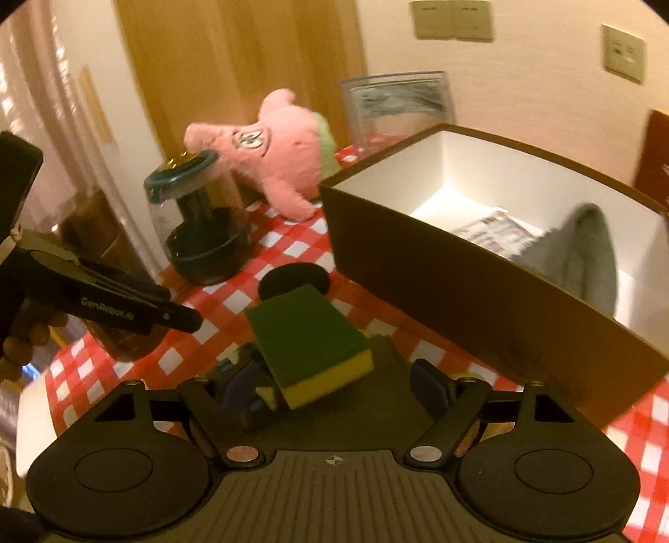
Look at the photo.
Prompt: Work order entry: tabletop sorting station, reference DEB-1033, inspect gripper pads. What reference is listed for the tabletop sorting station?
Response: DEB-1033

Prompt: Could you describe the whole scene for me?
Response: Black gripper parts fill the bottom of the view, and another black robotic arm reaches in from the left. On the checkered table are a sponge, a clear jar, a pink starfish-like plush toy and a large open box that is brown outside and white inside. Behind the table are a pale wall with switch plates and a wooden panel.

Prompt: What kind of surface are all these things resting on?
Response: They are on a table with a red and white checkered tablecloth.

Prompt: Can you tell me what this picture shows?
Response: A robot gripper hovers over a table holding a green and yellow sponge, an open box with a grey cloth inside, a pink plush toy and a clear jar with a dark green lid.

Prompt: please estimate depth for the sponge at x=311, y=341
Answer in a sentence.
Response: The estimated depth of the sponge at x=311, y=341 from the camera is 228 mm.

